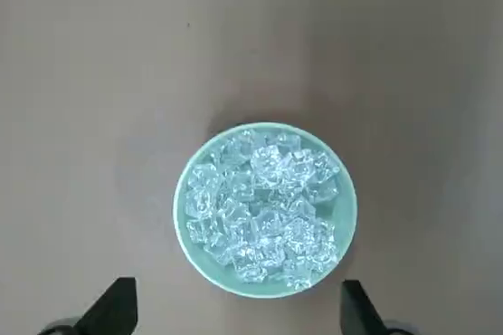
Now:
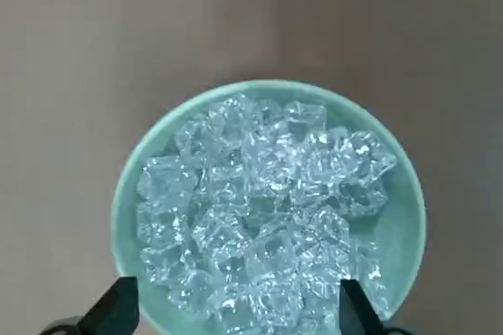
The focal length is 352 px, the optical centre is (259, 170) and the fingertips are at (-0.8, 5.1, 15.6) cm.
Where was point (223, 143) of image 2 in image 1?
[240, 156]
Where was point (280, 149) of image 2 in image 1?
[273, 161]
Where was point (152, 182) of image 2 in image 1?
[197, 179]
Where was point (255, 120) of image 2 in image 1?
[259, 143]
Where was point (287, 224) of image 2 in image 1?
[277, 207]
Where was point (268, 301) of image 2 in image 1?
[264, 253]
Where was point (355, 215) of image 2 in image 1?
[317, 202]
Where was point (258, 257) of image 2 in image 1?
[259, 227]
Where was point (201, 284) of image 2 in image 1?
[223, 242]
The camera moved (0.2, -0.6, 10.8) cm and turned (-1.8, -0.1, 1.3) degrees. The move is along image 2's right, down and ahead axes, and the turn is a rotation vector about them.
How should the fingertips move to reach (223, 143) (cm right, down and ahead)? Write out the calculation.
In image 1: (240, 156)
Lens distortion: small
Corrected for the turn = (240, 156) rotated by (1.8, 0.1, -1.3) degrees = (240, 145)
Shift in x = 240 - 223 = 17 px
Pixels from centre = 240 - 259 = -19 px
Depth = (focal length · move right - pixels from centre · move ahead) / shift = (352 · 0.2 - (-19) · 10.8) / 17 = (70.4 - (-205.2)) / 17 = 275.6 / 17 = 16.2 cm
Right of the camera = (x - centre x) · depth / focal length = (223 - 259) · 16.2 / 352 = -1.7 cm
Down from the camera = (y - centre y) · depth / focal length = (143 - 170) · 16.2 / 352 = -1.2 cm
From the fingertips = (right, down, depth) - fingertips = (-1.7, -1.2, 16.2) - (-0.8, 5.1, 15.6) = (-0.9, -6.3, 0.6) cm
Would closing now pinch that exact spot? no
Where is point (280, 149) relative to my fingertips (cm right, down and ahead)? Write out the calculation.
In image 1: (273, 161)
Lens distortion: small
Corrected for the turn = (273, 161) rotated by (1.8, 0.1, -1.3) degrees = (273, 150)
Shift in x = 273 - 280 = -7 px, too small to triangulate
Depth ≈ 15.7 cm
Right of the camera = (x - centre x) · depth / focal length = (280 - 259) · 15.7 / 352 = 0.9 cm
Down from the camera = (y - centre y) · depth / focal length = (149 - 170) · 15.7 / 352 = -0.9 cm
From the fingertips = (right, down, depth) - fingertips = (0.9, -0.9, 15.7) - (-0.8, 5.1, 15.6) = (1.7, -6.0, 0.1) cm
Would closing now pinch that exact spot? no
